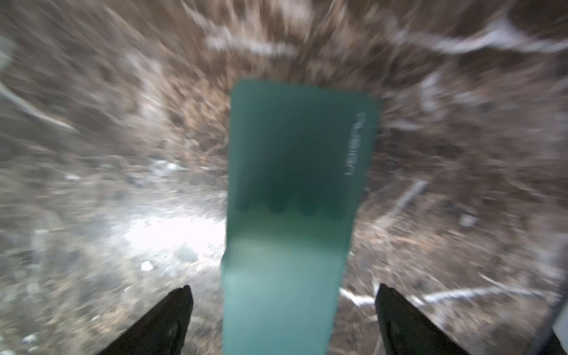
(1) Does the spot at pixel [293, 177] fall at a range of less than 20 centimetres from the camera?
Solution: yes
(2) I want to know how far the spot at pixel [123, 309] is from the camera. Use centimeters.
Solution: approximately 14.9 centimetres
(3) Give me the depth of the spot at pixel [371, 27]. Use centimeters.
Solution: approximately 10.8 centimetres
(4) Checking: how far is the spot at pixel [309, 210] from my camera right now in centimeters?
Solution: approximately 10.6 centimetres
